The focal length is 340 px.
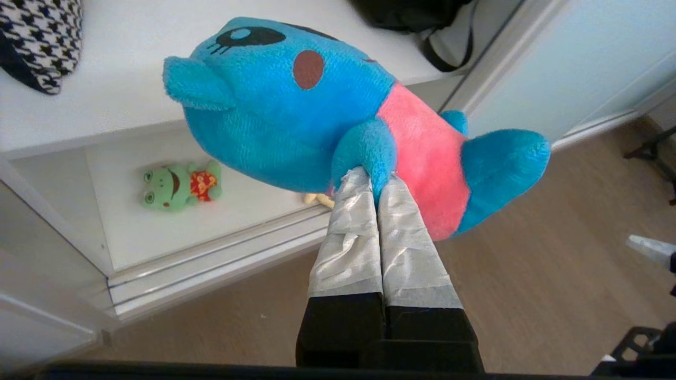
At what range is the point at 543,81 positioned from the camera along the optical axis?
27.98 inches

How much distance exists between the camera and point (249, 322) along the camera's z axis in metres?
0.86

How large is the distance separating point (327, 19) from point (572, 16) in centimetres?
41.1

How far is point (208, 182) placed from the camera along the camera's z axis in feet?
2.83

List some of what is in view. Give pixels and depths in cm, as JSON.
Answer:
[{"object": "pink belly", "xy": [428, 162], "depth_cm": 15.6}]

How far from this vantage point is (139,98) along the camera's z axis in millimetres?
464

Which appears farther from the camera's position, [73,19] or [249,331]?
[249,331]

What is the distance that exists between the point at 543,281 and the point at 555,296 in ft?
0.20

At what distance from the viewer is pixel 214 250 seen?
0.86 meters

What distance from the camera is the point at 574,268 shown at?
48.95 inches

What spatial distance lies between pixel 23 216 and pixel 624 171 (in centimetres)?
215.8

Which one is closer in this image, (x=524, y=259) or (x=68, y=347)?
(x=68, y=347)

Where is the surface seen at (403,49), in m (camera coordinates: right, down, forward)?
(0.133, -0.291, 0.688)

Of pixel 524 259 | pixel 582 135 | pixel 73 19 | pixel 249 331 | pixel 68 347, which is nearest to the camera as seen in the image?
pixel 73 19

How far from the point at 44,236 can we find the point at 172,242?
329mm

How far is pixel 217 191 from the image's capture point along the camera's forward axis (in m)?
0.87

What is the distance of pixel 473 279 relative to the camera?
3.624ft

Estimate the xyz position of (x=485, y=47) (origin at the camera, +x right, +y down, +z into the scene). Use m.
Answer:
(0.279, -0.279, 0.646)
